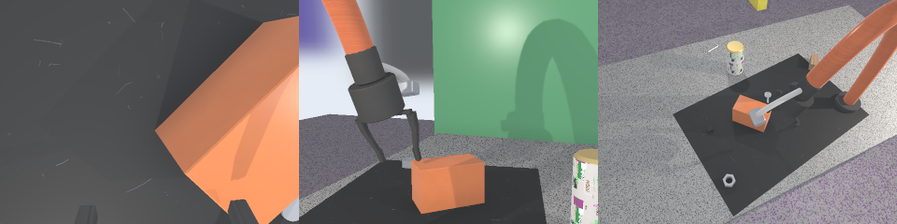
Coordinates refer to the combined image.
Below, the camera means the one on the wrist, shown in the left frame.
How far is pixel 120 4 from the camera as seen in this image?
0.17 m

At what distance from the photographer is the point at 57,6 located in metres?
0.16

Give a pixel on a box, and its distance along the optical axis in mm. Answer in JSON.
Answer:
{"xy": [275, 111], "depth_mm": 125}

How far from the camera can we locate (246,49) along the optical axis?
0.18m

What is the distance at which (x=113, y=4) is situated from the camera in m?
0.17

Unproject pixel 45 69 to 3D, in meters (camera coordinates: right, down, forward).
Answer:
(-0.072, -0.029, 0.170)

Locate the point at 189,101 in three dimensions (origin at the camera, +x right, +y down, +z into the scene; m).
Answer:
(0.030, -0.007, 0.185)

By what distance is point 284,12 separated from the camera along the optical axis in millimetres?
193

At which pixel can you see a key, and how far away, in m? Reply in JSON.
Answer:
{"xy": [296, 209], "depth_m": 0.237}

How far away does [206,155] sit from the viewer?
12.4cm

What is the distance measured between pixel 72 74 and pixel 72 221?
4.72 inches

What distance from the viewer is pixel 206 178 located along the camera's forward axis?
12.7cm

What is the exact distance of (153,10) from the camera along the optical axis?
17.4cm
